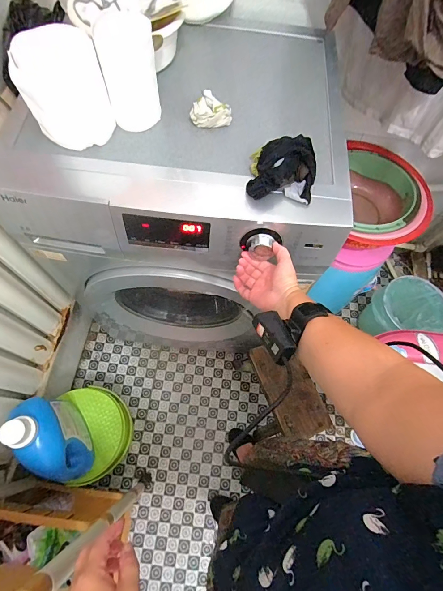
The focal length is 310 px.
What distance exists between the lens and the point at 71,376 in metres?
1.191

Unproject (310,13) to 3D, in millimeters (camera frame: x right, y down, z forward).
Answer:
(207, -656, 722)

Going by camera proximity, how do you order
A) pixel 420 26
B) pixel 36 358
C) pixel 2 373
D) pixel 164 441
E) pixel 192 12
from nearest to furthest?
pixel 420 26 → pixel 192 12 → pixel 2 373 → pixel 36 358 → pixel 164 441

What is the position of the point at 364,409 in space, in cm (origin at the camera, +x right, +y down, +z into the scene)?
(13.4, 10.6, 28.9)

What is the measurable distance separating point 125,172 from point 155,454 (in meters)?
0.989

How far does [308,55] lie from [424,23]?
246mm

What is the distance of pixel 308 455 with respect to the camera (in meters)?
0.481

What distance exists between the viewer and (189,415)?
1.175m

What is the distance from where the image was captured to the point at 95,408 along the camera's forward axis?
91.5cm

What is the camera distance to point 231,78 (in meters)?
0.611

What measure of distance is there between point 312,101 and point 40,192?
51.6 cm

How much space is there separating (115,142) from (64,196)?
0.134 metres

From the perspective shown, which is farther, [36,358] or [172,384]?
[172,384]

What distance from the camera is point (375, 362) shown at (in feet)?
0.983

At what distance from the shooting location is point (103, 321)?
1259 millimetres

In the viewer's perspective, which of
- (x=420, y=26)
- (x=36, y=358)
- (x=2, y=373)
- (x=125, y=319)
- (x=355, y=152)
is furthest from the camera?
(x=125, y=319)

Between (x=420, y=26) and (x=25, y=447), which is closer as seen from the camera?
(x=420, y=26)

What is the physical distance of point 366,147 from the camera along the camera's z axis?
996 millimetres

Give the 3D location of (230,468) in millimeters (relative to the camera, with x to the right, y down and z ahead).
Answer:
(33, 615, 1106)

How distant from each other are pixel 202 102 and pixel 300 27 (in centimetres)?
43.5

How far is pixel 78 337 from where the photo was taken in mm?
1233

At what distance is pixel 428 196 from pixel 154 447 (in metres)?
1.222

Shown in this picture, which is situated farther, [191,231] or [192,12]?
[192,12]
